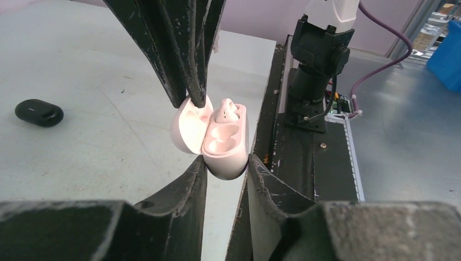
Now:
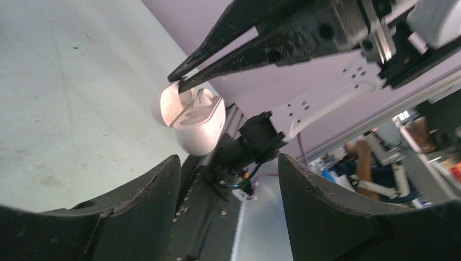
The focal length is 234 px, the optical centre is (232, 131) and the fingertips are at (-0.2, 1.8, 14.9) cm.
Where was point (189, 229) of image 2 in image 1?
[292, 178]
